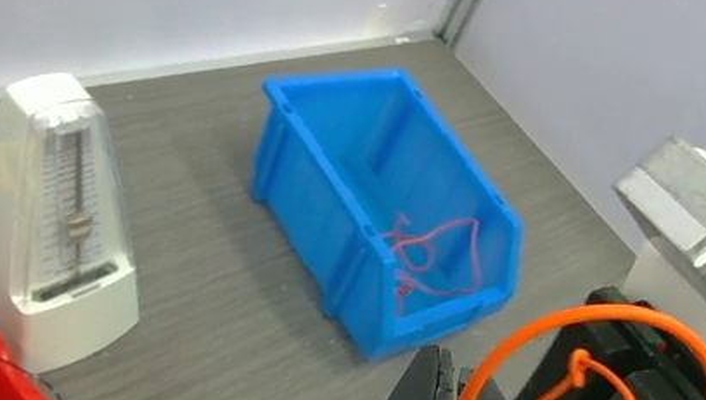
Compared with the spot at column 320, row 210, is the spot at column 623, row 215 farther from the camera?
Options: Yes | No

Yes

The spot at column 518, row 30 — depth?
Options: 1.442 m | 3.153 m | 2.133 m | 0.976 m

0.976 m

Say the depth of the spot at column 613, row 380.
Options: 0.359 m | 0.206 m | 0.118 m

0.206 m

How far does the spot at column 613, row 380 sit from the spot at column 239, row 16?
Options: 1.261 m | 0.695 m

0.695 m

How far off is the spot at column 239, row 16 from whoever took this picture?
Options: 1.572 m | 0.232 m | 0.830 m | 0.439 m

0.830 m

